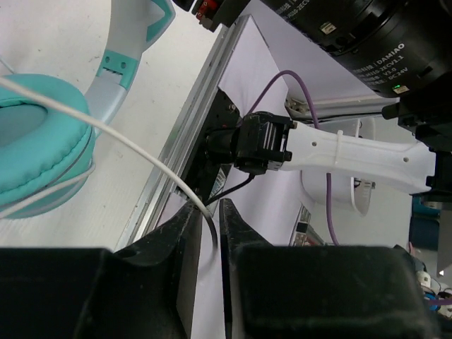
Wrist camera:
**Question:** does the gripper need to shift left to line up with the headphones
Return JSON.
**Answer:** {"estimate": true}

